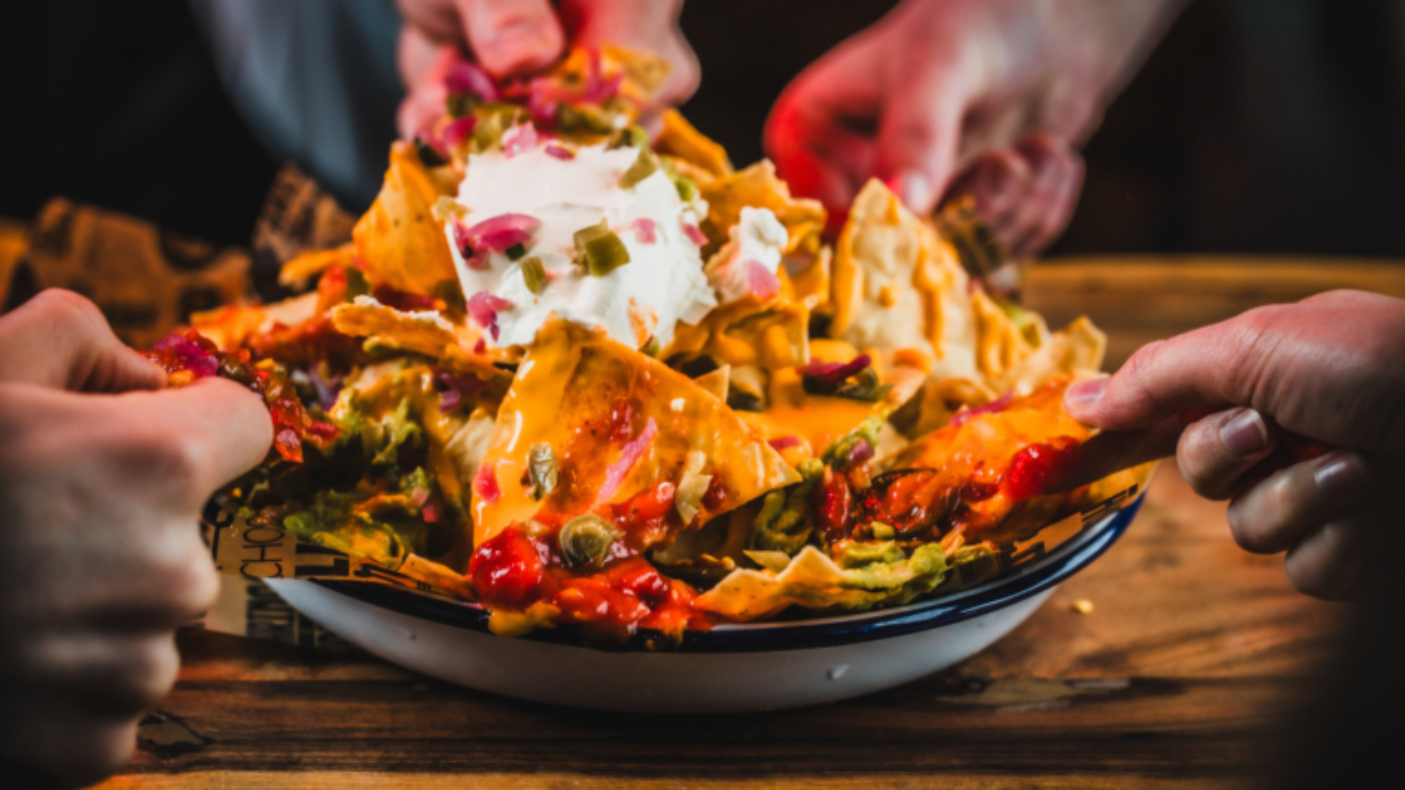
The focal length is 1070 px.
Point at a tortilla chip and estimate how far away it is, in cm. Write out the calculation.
Pixel: (588, 441)
Edges: (496, 430), (796, 474)
Size in pixels = sqrt((796 - 496)^2 + (474 - 430)^2) = 303 px
Physical size: about 8.1 cm
Distance from the camera = focal length * physical size / size in pixels = 1070 * 8.1 / 303 = 28.6 cm
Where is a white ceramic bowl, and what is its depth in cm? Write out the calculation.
Pixel: (699, 655)
Edges: (275, 589), (1124, 531)
Size in pixels = sqrt((1124 - 275)^2 + (589 - 531)^2) = 851 px
Physical size: about 21.8 cm
Distance from the camera = focal length * physical size / size in pixels = 1070 * 21.8 / 851 = 27.4 cm
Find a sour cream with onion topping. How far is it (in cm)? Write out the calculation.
Pixel: (551, 242)
Edges: (458, 196), (716, 298)
Size in pixels = sqrt((716 - 458)^2 + (298 - 196)^2) = 277 px
Physical size: about 8.0 cm
Distance from the camera = focal length * physical size / size in pixels = 1070 * 8.0 / 277 = 30.9 cm
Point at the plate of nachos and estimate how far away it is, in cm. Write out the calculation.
Pixel: (654, 421)
Edges: (149, 355), (1144, 480)
Size in pixels = sqrt((1144 - 149)^2 + (480 - 355)^2) = 1003 px
Physical size: about 27.9 cm
Distance from the camera = focal length * physical size / size in pixels = 1070 * 27.9 / 1003 = 29.8 cm
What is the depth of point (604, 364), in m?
0.289
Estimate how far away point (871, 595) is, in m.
0.263
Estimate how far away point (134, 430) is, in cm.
19.3
